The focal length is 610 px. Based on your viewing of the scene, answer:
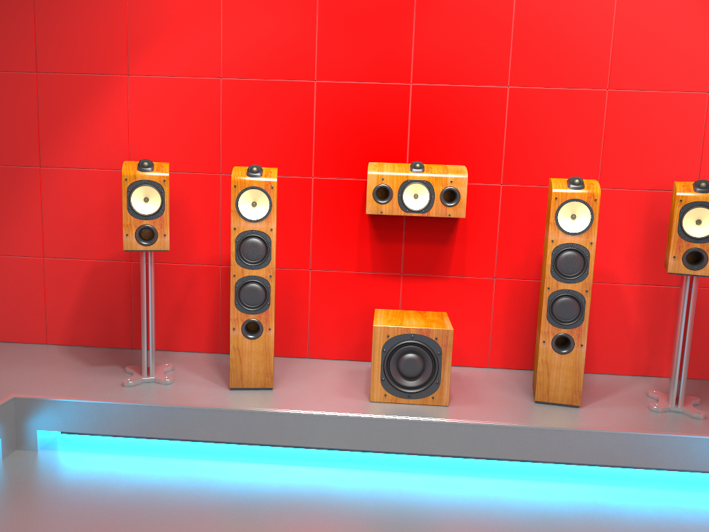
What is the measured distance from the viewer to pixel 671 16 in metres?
3.06

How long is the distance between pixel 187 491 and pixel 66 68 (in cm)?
229

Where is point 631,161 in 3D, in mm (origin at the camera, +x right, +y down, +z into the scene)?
(1429, -538, 3173)

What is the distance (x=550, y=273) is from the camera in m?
2.77

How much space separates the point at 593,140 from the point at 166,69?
2.26 meters

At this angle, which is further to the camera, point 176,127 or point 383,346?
point 176,127

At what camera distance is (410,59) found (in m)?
3.16

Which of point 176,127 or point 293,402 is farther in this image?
point 176,127

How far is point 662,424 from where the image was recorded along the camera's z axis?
266 cm

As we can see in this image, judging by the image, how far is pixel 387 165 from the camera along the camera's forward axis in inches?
122

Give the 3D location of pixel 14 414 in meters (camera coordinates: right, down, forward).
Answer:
(-1.50, 0.66, 2.72)

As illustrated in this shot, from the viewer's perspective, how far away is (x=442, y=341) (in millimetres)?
2741

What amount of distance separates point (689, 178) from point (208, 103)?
99.8 inches

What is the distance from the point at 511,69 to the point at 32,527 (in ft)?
9.52

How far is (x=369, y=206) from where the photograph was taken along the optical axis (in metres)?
3.05

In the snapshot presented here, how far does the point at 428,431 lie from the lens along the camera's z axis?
262 cm

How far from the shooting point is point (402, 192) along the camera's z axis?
303cm

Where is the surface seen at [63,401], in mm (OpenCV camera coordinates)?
(-1279, 595, 2698)

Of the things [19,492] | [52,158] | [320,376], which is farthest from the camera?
[52,158]

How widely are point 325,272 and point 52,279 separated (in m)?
1.54

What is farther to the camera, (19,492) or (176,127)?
(176,127)

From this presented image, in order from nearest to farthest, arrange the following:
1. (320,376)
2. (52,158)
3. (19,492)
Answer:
(19,492) < (320,376) < (52,158)

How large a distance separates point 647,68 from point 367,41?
1422mm
